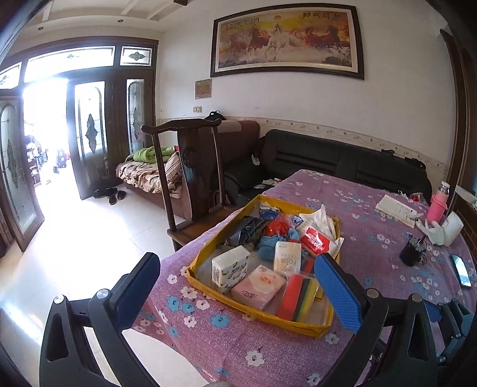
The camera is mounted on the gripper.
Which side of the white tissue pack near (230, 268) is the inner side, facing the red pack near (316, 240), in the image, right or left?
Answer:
right
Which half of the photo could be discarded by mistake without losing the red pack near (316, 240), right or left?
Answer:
left
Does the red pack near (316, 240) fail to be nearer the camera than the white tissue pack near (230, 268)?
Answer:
yes
